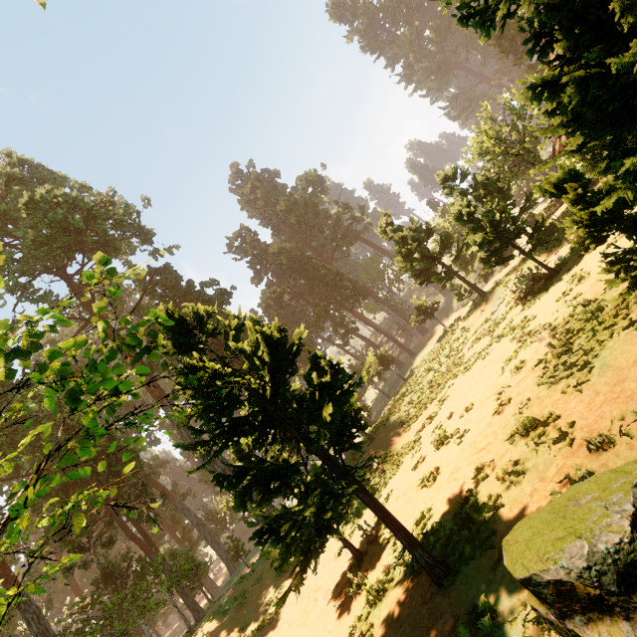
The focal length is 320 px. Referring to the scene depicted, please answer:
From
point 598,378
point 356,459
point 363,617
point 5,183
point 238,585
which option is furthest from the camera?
point 5,183

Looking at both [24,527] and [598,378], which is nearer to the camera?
[24,527]

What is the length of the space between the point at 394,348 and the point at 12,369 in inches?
2611

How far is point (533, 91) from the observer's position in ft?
10.5

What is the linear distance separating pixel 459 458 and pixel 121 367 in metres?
9.82

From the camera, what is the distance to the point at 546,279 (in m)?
16.4

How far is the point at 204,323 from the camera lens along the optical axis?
8898 millimetres

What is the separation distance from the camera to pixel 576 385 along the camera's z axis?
744 cm

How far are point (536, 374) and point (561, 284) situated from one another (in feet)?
22.3

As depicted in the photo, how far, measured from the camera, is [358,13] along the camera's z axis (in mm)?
78812

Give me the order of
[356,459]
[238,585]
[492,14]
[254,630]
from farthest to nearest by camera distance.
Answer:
[356,459] > [238,585] > [254,630] > [492,14]

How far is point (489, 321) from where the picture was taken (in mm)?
21094

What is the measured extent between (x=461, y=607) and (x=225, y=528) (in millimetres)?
49963

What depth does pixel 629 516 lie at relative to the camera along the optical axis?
297cm

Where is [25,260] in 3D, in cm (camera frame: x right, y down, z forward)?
(-2554, -507, 2775)

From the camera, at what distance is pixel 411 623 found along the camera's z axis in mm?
6340

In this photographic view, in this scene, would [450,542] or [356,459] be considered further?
[356,459]

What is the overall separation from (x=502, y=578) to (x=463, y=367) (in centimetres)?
1399

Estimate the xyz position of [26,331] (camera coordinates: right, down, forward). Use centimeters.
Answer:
(-340, 16, 371)

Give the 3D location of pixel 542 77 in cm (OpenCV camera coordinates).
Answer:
(223, -239, 316)

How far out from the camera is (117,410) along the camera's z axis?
149ft

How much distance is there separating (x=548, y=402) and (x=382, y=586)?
247 inches

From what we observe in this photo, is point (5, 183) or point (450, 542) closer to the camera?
point (450, 542)
